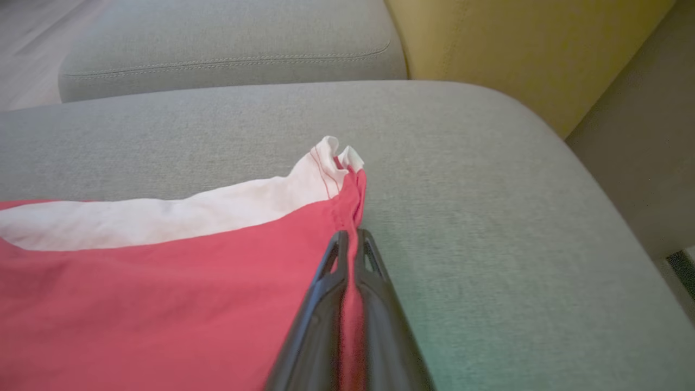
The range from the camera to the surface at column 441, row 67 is 389 millimeters.
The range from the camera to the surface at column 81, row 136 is 228 millimeters.
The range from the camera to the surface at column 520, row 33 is 318 millimeters.
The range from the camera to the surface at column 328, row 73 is 389 millimeters.
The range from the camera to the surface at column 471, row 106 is 273 millimeters.
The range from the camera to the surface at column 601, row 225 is 193 millimeters.
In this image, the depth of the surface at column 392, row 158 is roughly 214 millimeters.
